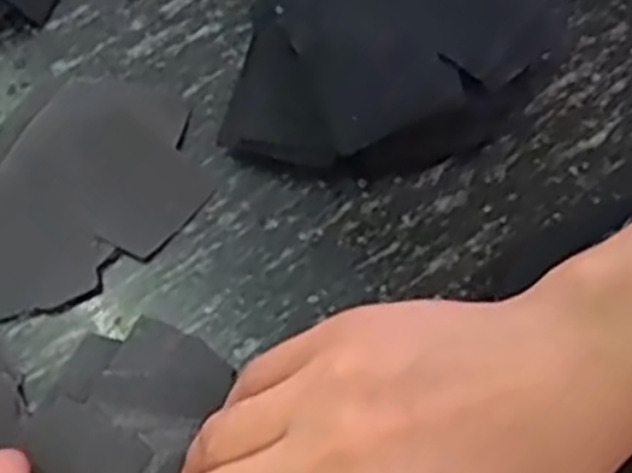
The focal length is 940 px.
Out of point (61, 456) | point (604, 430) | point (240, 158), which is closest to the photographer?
point (604, 430)

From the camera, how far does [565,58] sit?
1.214 ft

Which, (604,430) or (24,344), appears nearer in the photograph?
(604,430)

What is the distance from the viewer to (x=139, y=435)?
0.318 metres

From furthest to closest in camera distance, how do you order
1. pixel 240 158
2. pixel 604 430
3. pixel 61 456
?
pixel 240 158 → pixel 61 456 → pixel 604 430

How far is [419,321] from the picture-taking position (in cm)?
27.0

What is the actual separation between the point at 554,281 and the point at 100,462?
16.0 cm

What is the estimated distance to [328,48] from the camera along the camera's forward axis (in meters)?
0.334

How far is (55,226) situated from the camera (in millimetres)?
341

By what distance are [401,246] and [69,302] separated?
12.2 centimetres

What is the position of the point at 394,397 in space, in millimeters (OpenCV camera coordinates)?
(21, 43, 254)

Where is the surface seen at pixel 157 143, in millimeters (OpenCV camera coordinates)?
(-59, -35, 349)

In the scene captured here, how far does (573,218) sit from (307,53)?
0.115m

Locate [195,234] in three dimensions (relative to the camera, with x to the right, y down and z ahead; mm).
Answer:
(-44, -1, 347)

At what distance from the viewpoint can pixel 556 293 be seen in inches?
10.61

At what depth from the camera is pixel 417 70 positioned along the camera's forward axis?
13.18 inches

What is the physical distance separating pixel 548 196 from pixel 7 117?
20.9 cm

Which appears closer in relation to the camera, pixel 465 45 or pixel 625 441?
pixel 625 441

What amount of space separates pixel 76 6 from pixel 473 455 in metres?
0.243

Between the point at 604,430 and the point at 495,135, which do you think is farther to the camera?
the point at 495,135

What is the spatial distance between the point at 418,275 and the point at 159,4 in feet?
0.503

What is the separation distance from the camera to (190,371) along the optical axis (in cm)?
32.6

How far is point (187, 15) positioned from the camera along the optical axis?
0.378 metres
